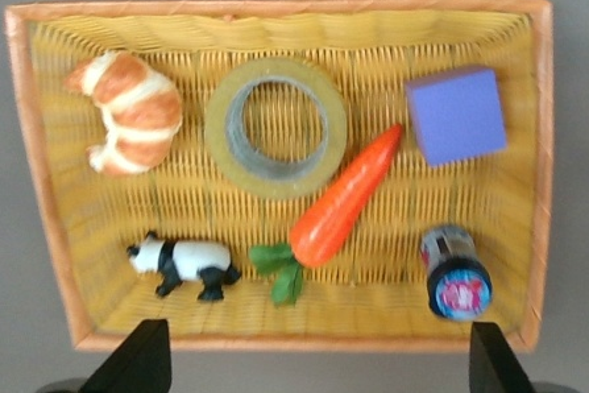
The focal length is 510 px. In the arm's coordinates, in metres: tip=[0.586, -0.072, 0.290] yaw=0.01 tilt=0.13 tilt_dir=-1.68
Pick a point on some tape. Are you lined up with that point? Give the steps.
Tape: pixel (270, 178)
Going straight down, the gripper lands at: (345, 158)
Error right in the image ≈ -0.057 m
Error up in the image ≈ -0.005 m
Image right, in the arm's axes = (cos(yaw), sin(yaw)) = (cos(0.01), sin(0.01)) = (1.000, 0.010)
Image up, in the arm's axes = (-sin(yaw), cos(yaw)) = (-0.010, 1.000)
Move = error right × image right + error up × image up = -0.057 × (1.000, 0.010) + (-0.005) × (-0.010, 1.000) = (-0.057, -0.006) m
New position = tip + move = (0.586, -0.072) + (-0.057, -0.006) = (0.529, -0.078) m
Distance to move = √((-0.057)² + (-0.006)²) = 0.057 m
Lined up (within 0.02 m)? 0.057 ≥ 0.02, so no
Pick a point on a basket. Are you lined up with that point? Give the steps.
Basket: pixel (361, 303)
Going straight down, the gripper lands at: (345, 158)
Error right in the image ≈ 0.012 m
Error up in the image ≈ -0.131 m
Image right, in the arm's axes = (cos(yaw), sin(yaw)) = (cos(0.01), sin(0.01)) = (1.000, 0.010)
Image up, in the arm's axes = (-sin(yaw), cos(yaw)) = (-0.010, 1.000)
Move = error right × image right + error up × image up = 0.012 × (1.000, 0.010) + (-0.131) × (-0.010, 1.000) = (0.013, -0.131) m
New position = tip + move = (0.586, -0.072) + (0.013, -0.131) = (0.599, -0.203) m
Distance to move = √(0.013² + (-0.131)²) = 0.132 m
Lined up (within 0.02 m)? 0.132 ≥ 0.02, so no
